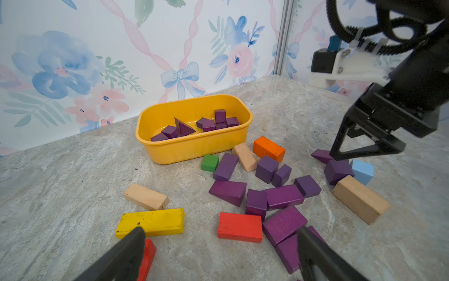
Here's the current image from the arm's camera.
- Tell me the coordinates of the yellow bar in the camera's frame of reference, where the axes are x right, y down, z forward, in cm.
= (-8.6, 10.6, 22.5)
